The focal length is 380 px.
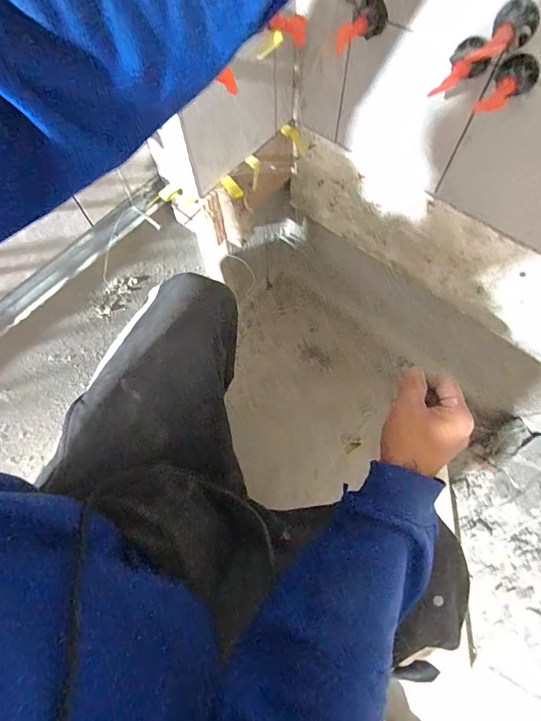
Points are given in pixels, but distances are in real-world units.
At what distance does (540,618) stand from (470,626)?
0.113m

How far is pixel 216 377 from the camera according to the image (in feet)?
1.649

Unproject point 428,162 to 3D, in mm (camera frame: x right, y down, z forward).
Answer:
(185, -234, 450)

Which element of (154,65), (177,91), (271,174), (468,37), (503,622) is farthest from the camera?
(503,622)

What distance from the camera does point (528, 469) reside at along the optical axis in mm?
693

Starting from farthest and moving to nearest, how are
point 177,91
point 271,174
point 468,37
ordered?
point 271,174 > point 468,37 > point 177,91

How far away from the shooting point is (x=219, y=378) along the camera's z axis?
0.504m

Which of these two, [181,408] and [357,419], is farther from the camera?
[357,419]

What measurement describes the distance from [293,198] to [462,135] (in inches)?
12.66

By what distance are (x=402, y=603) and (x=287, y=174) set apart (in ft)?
1.907

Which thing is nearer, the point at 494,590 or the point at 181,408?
the point at 181,408

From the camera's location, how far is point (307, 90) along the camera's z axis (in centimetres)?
49.2

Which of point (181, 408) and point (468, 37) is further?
point (181, 408)

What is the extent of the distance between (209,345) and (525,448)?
1.946 ft

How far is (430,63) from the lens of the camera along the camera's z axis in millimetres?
366

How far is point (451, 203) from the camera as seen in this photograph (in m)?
0.468

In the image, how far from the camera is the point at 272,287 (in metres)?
0.832

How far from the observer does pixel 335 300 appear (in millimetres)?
821

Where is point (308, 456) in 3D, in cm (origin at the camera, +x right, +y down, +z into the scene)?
(7.5, 19.5, 78.9)

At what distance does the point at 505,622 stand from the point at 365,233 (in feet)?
2.181

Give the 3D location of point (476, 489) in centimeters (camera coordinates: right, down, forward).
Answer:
(37.7, 23.7, 72.1)

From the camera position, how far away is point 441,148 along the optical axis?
1.401 ft

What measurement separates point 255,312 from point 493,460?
1.779ft
